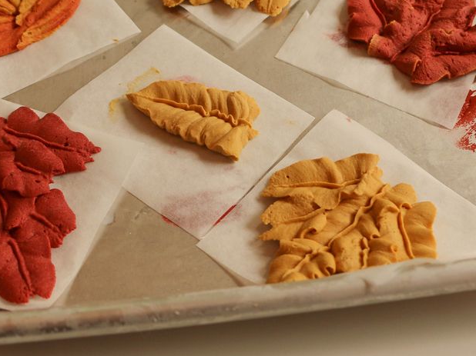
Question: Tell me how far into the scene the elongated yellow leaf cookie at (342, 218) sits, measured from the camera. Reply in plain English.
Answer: The distance between the lens and the elongated yellow leaf cookie at (342, 218) is 42.5 centimeters.

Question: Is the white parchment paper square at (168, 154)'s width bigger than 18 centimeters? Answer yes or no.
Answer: No.

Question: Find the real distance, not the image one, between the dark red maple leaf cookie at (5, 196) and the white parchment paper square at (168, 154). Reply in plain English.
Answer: The dark red maple leaf cookie at (5, 196) and the white parchment paper square at (168, 154) sit about 6.3 centimeters from each other.

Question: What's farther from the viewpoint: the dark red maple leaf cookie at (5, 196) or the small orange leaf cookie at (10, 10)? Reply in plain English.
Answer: Measured from the camera, the farther of the dark red maple leaf cookie at (5, 196) and the small orange leaf cookie at (10, 10) is the small orange leaf cookie.

